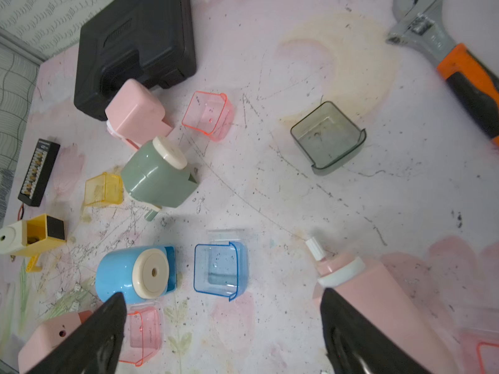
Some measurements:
In this image, the rounded blue plastic pencil sharpener located at (131, 275) sits on the gripper's left.
The blue tray located at (220, 270) is located 0.175 meters from the end effector's fingertips.
The approach depth from the fingertips to the rounded blue plastic pencil sharpener located at (131, 275) is about 0.091 meters.
